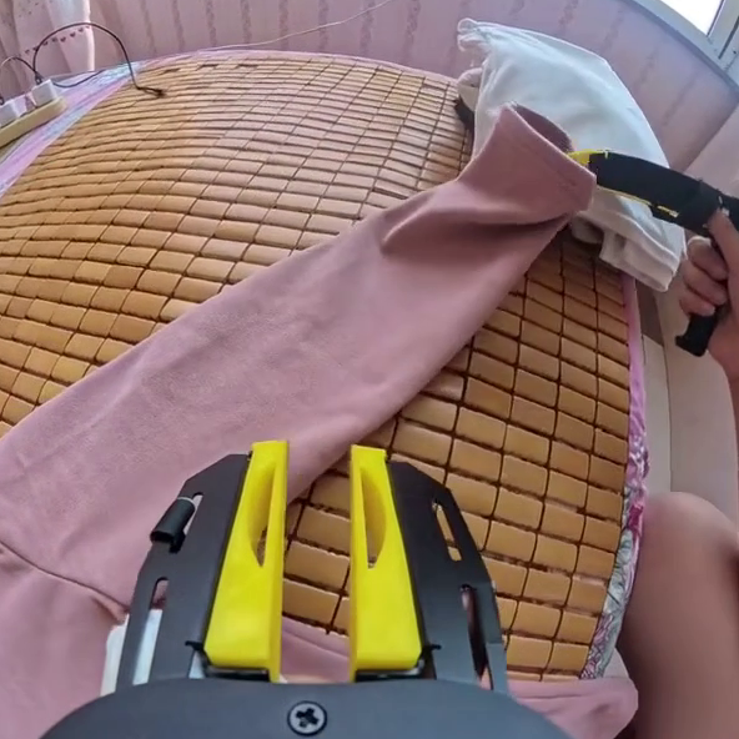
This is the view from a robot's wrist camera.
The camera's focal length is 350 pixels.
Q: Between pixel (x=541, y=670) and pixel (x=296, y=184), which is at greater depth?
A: The farther one is pixel (x=296, y=184).
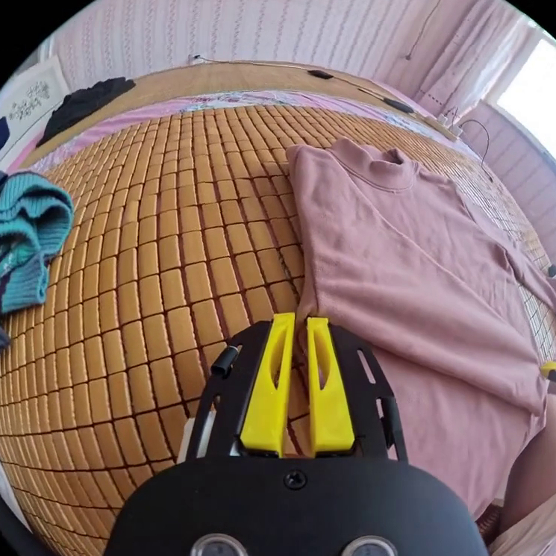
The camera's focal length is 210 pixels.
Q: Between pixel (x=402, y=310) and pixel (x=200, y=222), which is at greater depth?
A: The farther one is pixel (x=200, y=222).
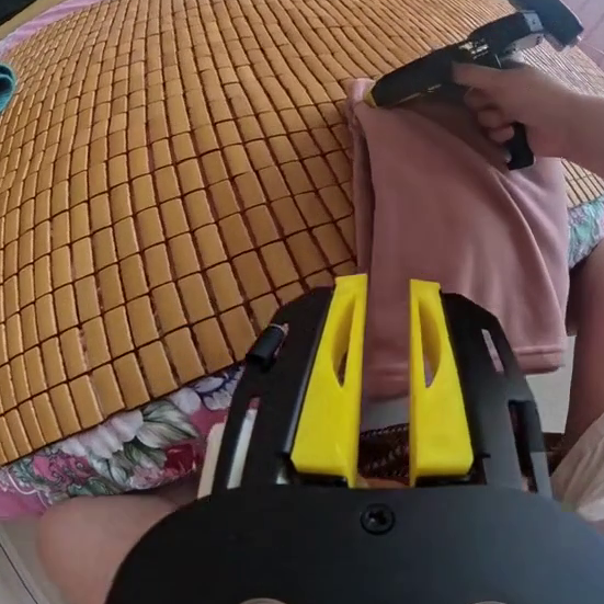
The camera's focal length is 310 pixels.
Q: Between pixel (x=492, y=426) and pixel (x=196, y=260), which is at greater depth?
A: The farther one is pixel (x=196, y=260).
